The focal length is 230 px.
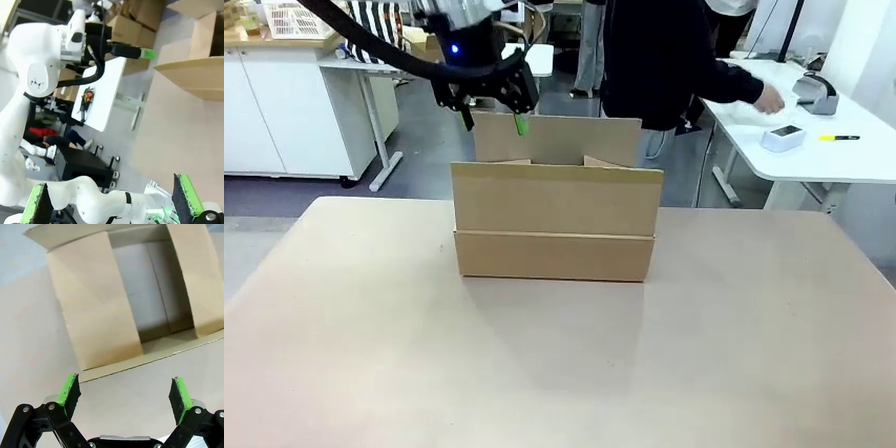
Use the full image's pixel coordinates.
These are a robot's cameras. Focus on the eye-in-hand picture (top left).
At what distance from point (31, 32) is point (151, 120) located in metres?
0.667

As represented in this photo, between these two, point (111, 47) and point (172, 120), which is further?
point (172, 120)

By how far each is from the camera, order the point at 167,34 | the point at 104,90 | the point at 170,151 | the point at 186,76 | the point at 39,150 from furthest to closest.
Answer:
the point at 39,150, the point at 167,34, the point at 104,90, the point at 170,151, the point at 186,76

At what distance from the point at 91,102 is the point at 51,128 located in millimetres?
3803

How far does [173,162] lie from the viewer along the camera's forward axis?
2.584 feet

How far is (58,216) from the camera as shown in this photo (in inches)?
147.97

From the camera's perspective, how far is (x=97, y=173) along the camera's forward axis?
279.4 cm

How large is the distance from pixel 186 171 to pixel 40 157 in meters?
3.044

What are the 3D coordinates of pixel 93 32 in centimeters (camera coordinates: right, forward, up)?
(-4.1, 50.8, 18.1)

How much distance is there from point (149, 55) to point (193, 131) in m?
0.344

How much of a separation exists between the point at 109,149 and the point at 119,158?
34.9 centimetres

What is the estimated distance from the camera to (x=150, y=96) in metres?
1.073

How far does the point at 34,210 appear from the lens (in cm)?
11.1

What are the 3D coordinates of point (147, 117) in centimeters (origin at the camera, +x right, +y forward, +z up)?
(16.2, 103.6, -2.6)

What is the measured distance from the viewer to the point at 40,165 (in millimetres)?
3366

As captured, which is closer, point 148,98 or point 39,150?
point 148,98

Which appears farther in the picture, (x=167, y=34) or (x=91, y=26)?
(x=167, y=34)

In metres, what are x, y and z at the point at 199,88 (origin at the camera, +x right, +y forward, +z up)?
(0.250, 0.633, 0.069)

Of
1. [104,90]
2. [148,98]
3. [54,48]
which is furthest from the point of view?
[104,90]

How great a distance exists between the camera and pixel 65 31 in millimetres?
490

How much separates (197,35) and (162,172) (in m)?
0.496

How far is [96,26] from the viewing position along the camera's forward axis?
0.504 meters

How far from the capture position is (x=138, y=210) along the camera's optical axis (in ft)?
2.936
